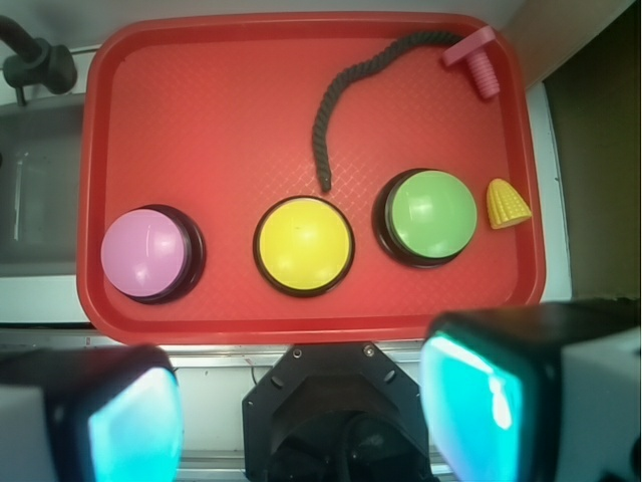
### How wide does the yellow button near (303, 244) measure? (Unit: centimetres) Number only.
7.7

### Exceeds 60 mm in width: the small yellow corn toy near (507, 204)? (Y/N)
N

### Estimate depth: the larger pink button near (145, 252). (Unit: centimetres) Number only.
24.7

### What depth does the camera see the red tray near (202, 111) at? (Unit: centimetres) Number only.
29.9

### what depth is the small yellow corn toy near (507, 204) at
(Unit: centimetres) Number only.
27.3

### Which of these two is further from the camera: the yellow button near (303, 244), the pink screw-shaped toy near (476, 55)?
pink screw-shaped toy

